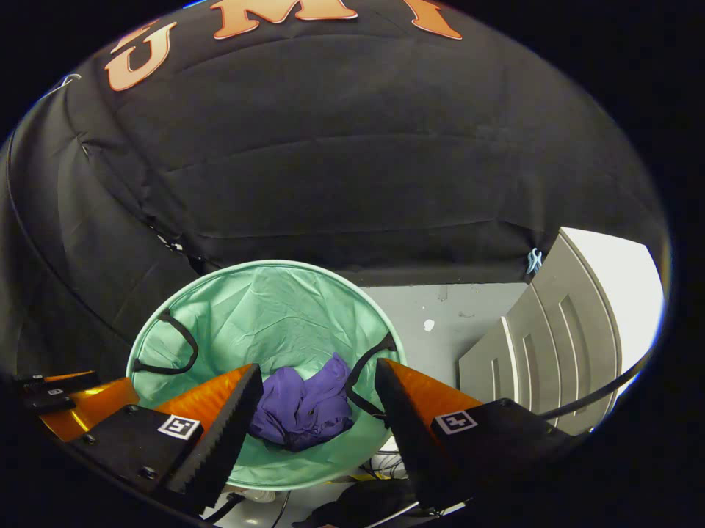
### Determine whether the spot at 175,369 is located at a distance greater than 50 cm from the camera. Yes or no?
No.

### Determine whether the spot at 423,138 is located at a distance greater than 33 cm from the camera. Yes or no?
Yes.

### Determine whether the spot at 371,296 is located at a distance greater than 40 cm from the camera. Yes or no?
Yes.

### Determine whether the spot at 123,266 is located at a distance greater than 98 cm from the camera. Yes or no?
No.

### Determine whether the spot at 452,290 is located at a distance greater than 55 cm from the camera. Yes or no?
Yes.

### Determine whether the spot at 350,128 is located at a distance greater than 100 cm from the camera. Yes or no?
No.

